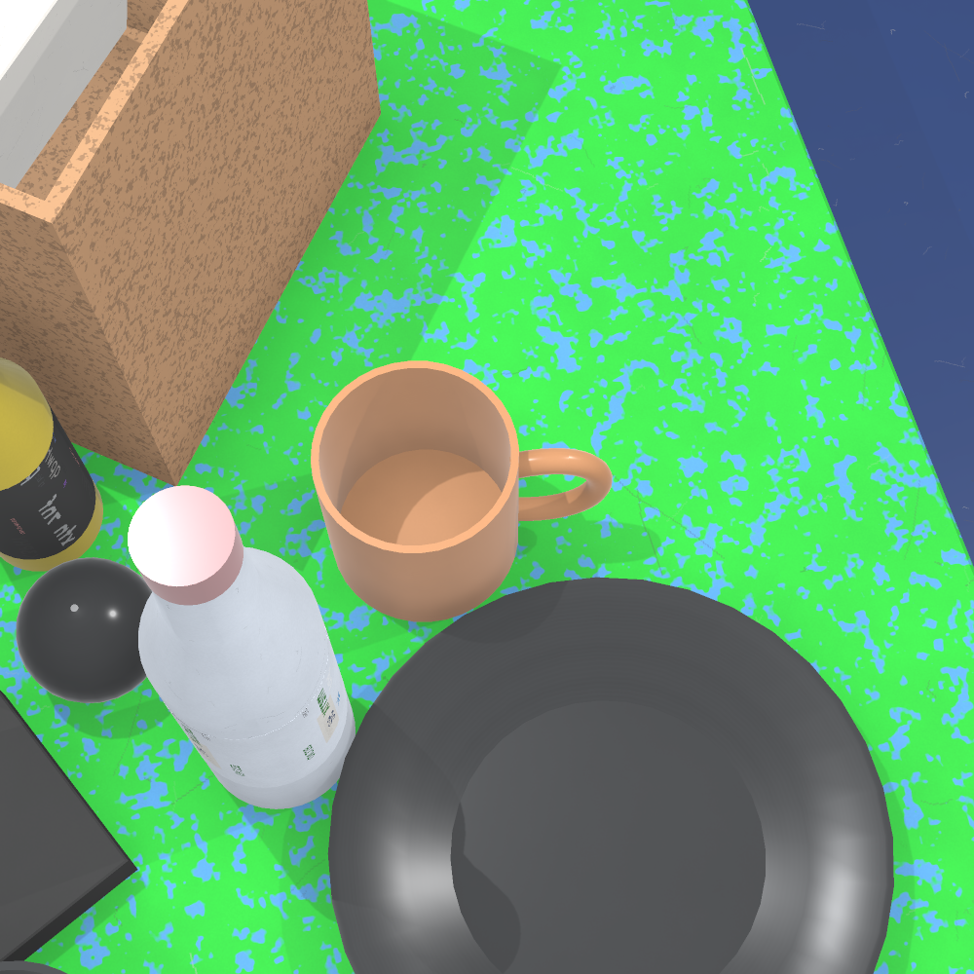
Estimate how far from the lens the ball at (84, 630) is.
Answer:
68 cm
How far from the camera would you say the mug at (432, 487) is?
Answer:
75 cm
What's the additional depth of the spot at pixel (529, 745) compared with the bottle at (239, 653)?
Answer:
16 cm
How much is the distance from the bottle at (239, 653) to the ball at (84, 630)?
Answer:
14 cm
